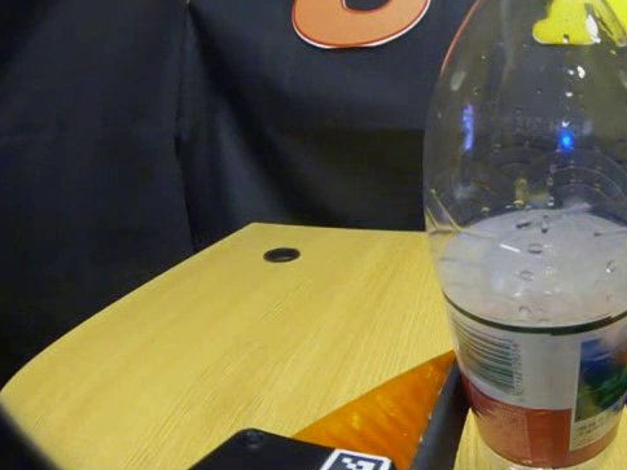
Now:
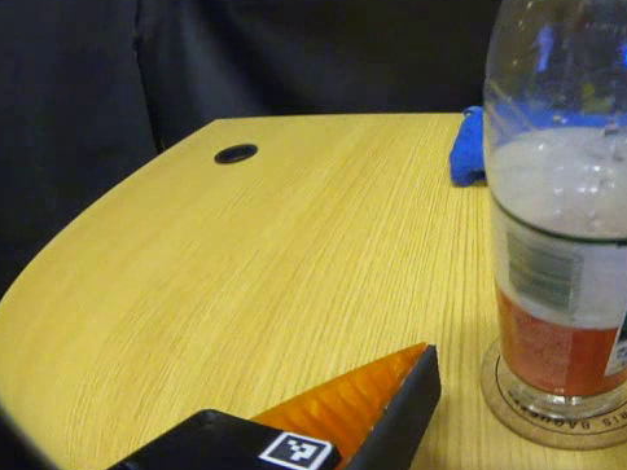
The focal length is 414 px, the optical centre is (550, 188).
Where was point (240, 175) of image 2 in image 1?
[284, 274]
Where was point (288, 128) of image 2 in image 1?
[323, 237]
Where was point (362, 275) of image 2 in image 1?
[405, 349]
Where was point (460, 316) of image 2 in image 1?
hidden
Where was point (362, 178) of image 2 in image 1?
[393, 282]
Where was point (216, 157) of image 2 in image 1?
[262, 256]
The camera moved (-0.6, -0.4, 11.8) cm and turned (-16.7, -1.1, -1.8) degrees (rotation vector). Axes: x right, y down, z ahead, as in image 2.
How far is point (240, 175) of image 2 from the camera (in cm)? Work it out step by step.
Match in image 1: (284, 274)
Lens distortion: too large to triangulate
Depth ≈ 32.4 cm
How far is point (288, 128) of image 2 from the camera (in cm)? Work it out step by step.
Match in image 1: (323, 237)
Lens distortion: too large to triangulate
Depth ≈ 44.1 cm
